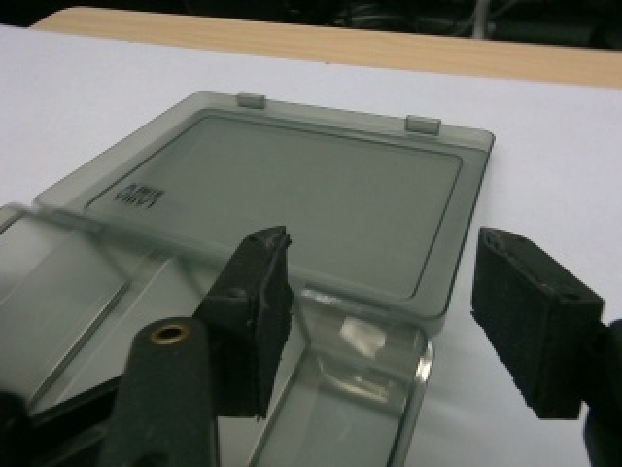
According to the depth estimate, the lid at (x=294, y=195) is 233 millimetres from the camera.
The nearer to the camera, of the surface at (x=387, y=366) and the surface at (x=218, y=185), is the surface at (x=387, y=366).
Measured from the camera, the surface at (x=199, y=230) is 225 millimetres away.
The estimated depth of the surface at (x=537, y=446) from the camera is 136 millimetres.
